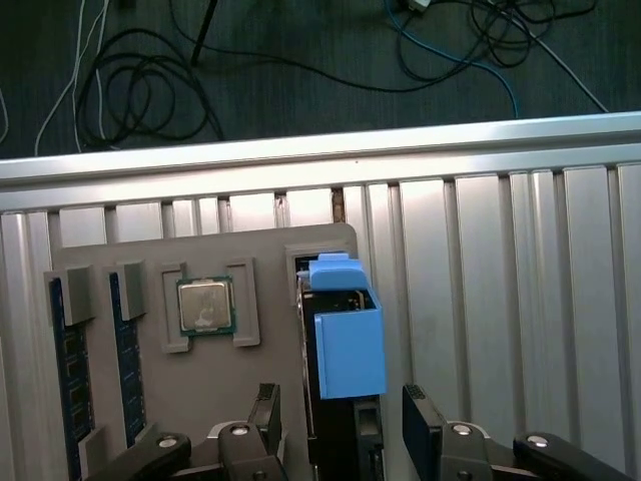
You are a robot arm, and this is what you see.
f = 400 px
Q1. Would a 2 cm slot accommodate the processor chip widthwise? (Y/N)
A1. N.

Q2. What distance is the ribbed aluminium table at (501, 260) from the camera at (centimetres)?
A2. 28.4 cm.

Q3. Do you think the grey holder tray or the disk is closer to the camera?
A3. The disk.

